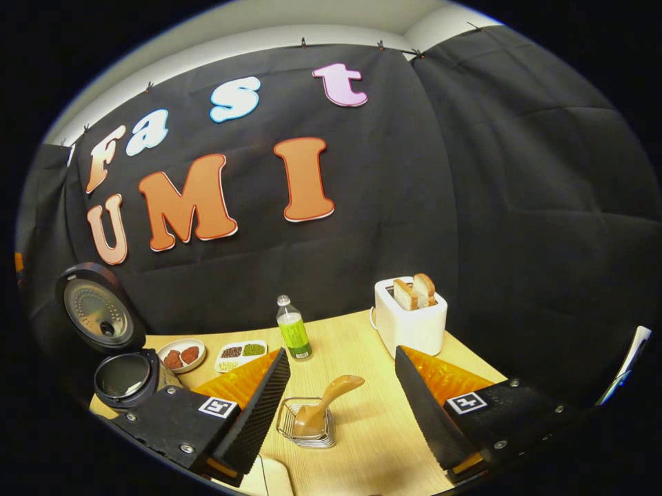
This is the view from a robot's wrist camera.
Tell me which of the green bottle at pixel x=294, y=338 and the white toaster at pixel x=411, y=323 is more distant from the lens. The green bottle
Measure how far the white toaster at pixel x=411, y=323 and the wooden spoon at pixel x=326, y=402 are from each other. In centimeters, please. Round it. About 24 centimeters
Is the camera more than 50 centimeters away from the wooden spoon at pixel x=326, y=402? No
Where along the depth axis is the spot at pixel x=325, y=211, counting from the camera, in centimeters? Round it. About 69 centimeters
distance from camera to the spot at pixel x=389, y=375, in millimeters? About 398 millimeters
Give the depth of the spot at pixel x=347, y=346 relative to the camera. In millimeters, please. About 539 millimeters
